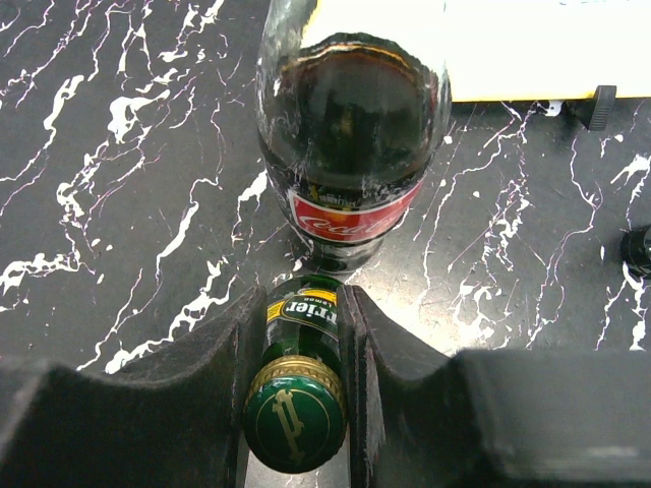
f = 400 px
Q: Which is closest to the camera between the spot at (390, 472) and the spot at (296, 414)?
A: spot at (390, 472)
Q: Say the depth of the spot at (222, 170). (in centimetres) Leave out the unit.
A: 30.9
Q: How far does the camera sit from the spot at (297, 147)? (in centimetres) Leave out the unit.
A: 11.0
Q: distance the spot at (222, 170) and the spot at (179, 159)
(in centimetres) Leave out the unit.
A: 3.5
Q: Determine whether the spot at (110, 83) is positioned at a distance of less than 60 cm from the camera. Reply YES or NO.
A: YES
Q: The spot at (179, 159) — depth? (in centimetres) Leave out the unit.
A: 31.0
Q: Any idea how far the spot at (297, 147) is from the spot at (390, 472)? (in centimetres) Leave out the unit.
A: 8.0
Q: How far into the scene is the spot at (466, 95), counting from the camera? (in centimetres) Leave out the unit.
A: 28.7
